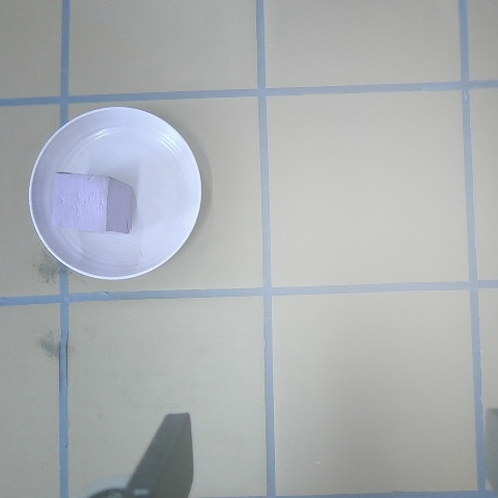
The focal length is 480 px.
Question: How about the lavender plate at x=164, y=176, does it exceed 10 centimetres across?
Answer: Yes.

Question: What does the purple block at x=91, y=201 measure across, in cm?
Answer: 6 centimetres.

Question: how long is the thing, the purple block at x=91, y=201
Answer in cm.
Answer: 8 centimetres.

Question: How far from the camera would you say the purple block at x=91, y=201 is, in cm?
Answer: 51 centimetres.

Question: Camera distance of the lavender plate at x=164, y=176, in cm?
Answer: 57 centimetres.

